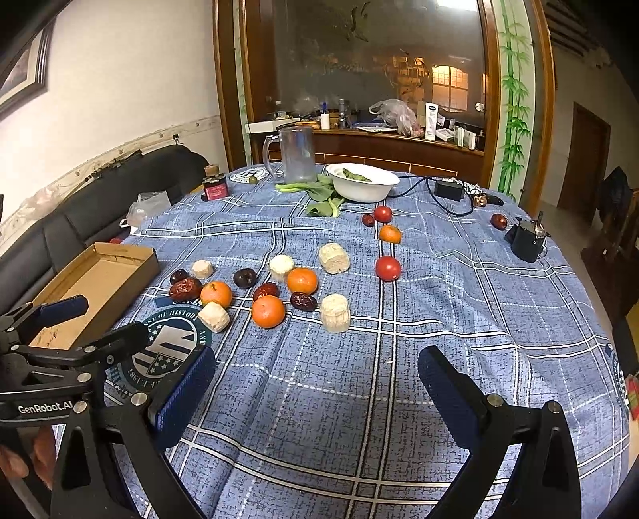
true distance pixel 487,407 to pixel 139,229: 60.8cm
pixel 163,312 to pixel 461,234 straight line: 48.1cm
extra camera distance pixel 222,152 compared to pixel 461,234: 120.4cm
